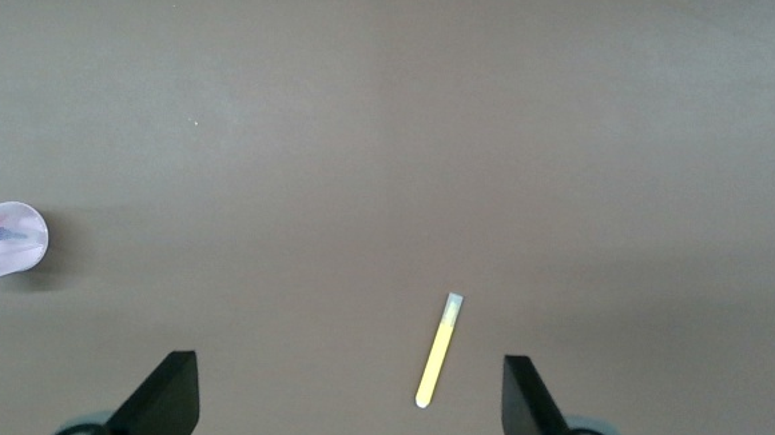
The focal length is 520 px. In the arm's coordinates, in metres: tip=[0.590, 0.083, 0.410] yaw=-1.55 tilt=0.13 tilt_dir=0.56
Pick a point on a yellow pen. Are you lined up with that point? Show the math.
Yellow pen: at (453, 306)
Spot straight below the gripper: (401, 229)
Offset right in the image ≈ 0.057 m
Offset up in the image ≈ -0.087 m
Image right, in the arm's axes = (cos(yaw), sin(yaw)) = (cos(-1.55), sin(-1.55)) = (0.021, -1.000)
Image up, in the arm's axes = (-sin(yaw), cos(yaw)) = (1.000, 0.021)
Move = offset right × image right + offset up × image up = 0.057 × (0.021, -1.000) + (-0.087) × (1.000, 0.021) = (-0.086, -0.059) m
Target = tip + move = (0.590, 0.083) + (-0.086, -0.059) = (0.504, 0.024) m
Distance to move = √((-0.086)² + (-0.059)²) = 0.104 m
Lined up (within 0.02 m)? 0.104 ≥ 0.02, so no
